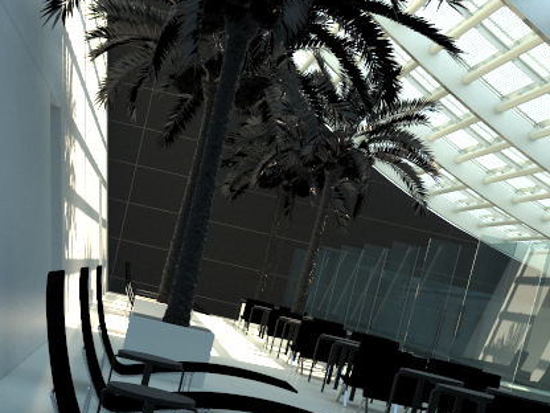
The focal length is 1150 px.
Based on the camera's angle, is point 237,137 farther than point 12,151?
Yes

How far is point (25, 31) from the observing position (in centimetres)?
1242

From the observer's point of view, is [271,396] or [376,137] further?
[376,137]

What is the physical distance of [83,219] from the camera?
23.6 meters

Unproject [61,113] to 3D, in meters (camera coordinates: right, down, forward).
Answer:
(-3.21, -1.39, 17.50)

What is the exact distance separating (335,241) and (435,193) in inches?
139

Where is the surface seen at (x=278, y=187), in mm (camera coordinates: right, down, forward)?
(68, -533, 35558)

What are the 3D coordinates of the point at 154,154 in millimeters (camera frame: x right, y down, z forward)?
(-3975, -1684, 38320)

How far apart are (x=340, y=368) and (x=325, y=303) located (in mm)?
12632

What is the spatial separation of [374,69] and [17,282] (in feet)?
19.6

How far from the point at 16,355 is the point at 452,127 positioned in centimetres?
2040

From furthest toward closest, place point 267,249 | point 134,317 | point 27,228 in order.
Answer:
point 267,249 → point 134,317 → point 27,228

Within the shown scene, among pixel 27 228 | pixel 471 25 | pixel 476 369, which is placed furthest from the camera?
pixel 471 25

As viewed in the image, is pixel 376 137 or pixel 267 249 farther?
pixel 267 249

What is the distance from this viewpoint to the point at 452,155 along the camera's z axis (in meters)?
32.6

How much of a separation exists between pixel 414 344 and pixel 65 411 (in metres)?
14.2

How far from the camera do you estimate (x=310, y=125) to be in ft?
62.9

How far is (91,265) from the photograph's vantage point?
88.2 ft

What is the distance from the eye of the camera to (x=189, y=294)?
44.8 ft

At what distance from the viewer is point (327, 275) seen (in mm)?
30478

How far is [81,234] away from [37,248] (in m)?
9.17

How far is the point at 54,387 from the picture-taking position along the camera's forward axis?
513cm

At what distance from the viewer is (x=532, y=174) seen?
95.0 ft
